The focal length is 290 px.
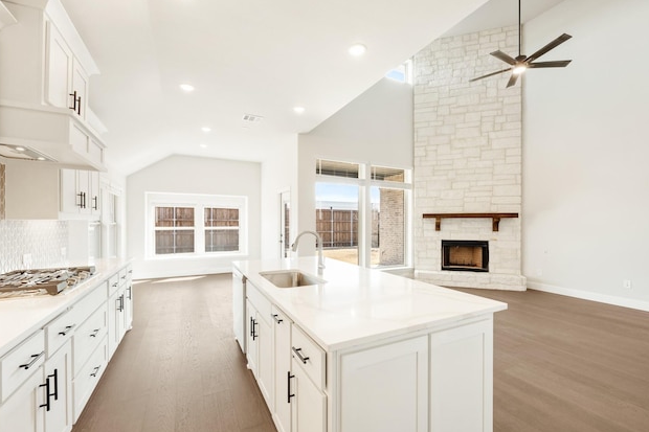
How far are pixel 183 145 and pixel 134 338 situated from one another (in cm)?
375

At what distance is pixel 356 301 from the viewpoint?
1590mm

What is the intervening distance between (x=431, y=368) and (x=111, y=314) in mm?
2771

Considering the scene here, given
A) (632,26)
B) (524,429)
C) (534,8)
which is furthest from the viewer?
(534,8)

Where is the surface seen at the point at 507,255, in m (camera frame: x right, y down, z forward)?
(3.47, 0.76, 5.42)

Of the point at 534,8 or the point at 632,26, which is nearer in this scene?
the point at 632,26

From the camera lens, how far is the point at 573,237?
480 cm

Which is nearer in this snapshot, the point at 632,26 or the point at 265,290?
the point at 265,290

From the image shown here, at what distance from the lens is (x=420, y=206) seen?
6.07 meters

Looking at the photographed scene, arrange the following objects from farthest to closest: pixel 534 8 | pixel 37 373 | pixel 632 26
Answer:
1. pixel 534 8
2. pixel 632 26
3. pixel 37 373

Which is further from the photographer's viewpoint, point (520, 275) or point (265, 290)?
point (520, 275)

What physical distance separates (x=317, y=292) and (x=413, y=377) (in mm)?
716

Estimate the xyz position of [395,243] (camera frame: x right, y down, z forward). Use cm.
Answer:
(153, 59, 617)

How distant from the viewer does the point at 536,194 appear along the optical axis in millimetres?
5266

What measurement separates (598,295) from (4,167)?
7.25 meters

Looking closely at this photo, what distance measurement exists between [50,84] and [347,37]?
2035 millimetres

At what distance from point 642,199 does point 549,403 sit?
3.92 metres

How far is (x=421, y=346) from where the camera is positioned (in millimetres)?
1283

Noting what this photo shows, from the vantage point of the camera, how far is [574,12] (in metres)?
4.80

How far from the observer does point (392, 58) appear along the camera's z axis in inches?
105

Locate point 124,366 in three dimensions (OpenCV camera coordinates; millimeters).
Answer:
(-1812, 1365, 2596)

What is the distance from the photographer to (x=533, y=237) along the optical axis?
210 inches

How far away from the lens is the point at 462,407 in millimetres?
1409
